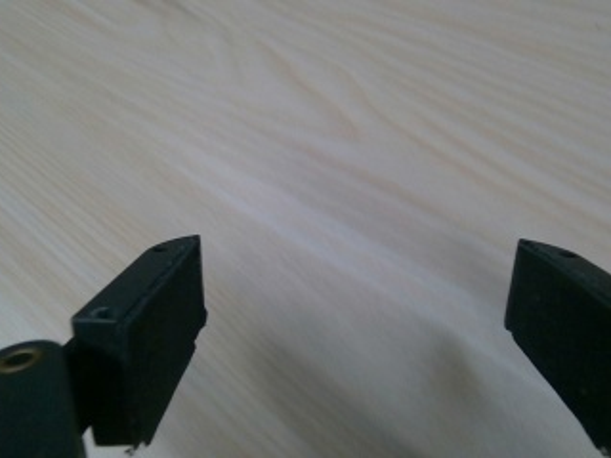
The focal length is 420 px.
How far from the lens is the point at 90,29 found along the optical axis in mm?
194

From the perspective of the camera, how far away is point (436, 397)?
0.370ft

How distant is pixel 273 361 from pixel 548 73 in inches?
6.35

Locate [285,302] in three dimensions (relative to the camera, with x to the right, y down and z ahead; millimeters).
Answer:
(-6, 23, 127)

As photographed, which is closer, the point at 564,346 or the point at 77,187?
the point at 564,346

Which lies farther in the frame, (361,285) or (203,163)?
(203,163)

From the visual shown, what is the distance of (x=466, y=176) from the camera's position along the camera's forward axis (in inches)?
5.82

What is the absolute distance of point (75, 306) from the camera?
129mm

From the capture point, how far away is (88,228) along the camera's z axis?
14.2 cm

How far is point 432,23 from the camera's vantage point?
18.9cm

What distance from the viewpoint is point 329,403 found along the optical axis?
0.113 meters

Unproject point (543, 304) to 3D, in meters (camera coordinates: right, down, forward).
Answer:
(0.047, 0.015, 0.081)

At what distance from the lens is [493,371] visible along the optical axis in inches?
4.56

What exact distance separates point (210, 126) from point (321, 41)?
6.7 centimetres

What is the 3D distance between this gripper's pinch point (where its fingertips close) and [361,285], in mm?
21

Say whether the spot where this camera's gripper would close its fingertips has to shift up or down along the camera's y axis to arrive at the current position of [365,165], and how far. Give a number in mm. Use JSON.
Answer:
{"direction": "up", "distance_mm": 30}

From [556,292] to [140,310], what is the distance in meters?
0.075

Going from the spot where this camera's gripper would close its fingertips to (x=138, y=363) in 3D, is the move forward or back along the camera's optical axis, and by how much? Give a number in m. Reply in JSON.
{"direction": "back", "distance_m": 0.046}

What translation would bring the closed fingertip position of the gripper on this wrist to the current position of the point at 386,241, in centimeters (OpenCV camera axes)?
(1.6, -0.2, 2.4)

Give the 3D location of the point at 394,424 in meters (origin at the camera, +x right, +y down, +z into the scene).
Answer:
(0.024, 0.052, 0.110)

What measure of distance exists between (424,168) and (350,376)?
0.078 meters

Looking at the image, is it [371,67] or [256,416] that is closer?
[256,416]

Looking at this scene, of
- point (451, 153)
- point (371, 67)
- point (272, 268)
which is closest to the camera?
point (272, 268)

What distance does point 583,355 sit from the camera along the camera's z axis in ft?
0.233

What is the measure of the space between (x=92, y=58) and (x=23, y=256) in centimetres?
9.7

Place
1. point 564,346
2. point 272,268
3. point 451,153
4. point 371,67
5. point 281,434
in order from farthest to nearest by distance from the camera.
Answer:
point 371,67 > point 451,153 > point 272,268 > point 281,434 > point 564,346
